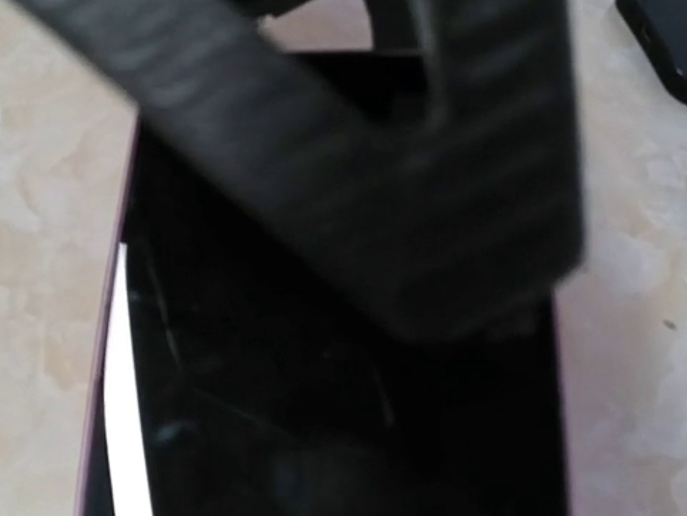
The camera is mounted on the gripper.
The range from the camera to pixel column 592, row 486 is 7.6 in.
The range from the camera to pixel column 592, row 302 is 9.0 in.
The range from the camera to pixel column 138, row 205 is 4.7 in.
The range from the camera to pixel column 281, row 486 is 4.0 in.
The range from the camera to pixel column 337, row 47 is 10.5 in.
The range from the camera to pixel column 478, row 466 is 4.0 in.
